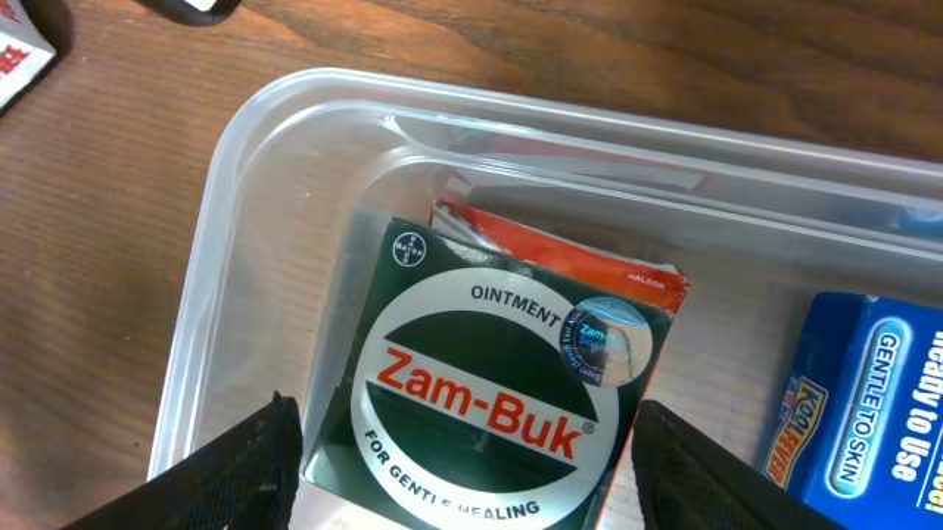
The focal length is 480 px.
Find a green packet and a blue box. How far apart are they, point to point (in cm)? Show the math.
Green packet: at (473, 435), depth ≈ 9.8 cm
Blue box: at (856, 454), depth ≈ 11.4 cm
Gap in the image plane ≈ 9.3 cm
Depth gap = 11.4 - 9.8 = 1.6 cm
Straight-line distance = √(gap in the image plane² + depth gap²) = √(9.3² + 1.6²) = 9.4 cm
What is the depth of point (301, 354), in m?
0.18
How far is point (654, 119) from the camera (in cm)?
15.3
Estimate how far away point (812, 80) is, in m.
0.14
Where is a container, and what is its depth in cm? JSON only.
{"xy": [784, 218], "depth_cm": 14.5}
